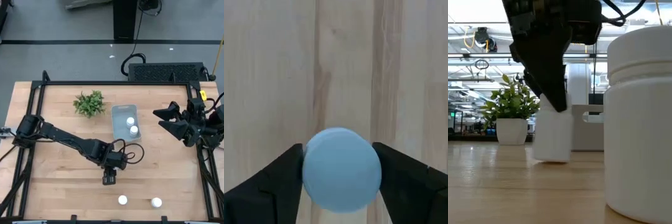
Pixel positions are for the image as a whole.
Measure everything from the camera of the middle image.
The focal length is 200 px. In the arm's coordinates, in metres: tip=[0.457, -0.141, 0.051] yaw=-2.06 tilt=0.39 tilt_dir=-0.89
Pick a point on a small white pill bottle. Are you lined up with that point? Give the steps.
Small white pill bottle: pixel (341, 169)
Going straight down, the gripper lands at: (336, 149)
Error right in the image ≈ -0.004 m
Error up in the image ≈ -0.005 m
Image right, in the arm's axes = (cos(yaw), sin(yaw)) = (cos(-2.06), sin(-2.06)) = (-0.470, -0.883)
Image up, in the arm's axes = (-sin(yaw), cos(yaw)) = (0.883, -0.470)
Move = error right × image right + error up × image up = -0.004 × (-0.470, -0.883) + (-0.005) × (0.883, -0.470) = (-0.003, 0.006) m
Goal = tip + move = (0.457, -0.141) + (-0.003, 0.006) = (0.454, -0.135) m
Length of the move = √((-0.003)² + 0.006²) = 0.007 m
Lined up (within 0.02 m)? 0.007 < 0.02, so yes
